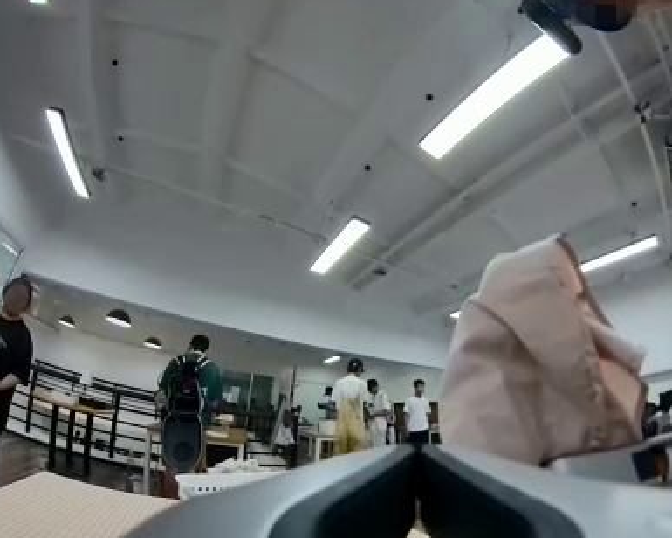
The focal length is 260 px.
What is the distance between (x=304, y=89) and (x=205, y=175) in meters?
1.776

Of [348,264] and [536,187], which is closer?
[536,187]

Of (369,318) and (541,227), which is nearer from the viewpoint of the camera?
(541,227)

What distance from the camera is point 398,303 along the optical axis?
506.4 cm

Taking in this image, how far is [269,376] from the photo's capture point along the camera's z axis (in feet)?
20.435

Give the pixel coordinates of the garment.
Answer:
(533, 355)

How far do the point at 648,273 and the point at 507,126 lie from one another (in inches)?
131.78

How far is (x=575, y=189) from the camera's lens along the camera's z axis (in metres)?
2.170

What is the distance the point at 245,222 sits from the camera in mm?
4148

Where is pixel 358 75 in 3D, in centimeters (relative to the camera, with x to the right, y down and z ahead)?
(11.2, -168.3, 211.8)

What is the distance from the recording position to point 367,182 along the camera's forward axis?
10.035ft

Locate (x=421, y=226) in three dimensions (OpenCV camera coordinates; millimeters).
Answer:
(1016, -544, 3108)

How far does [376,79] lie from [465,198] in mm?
1574

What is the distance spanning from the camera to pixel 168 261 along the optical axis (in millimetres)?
3774

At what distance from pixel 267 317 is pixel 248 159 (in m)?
2.177

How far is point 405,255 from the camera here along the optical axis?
365.4 centimetres

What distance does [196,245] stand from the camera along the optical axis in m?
4.030

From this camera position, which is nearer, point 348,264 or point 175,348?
point 348,264
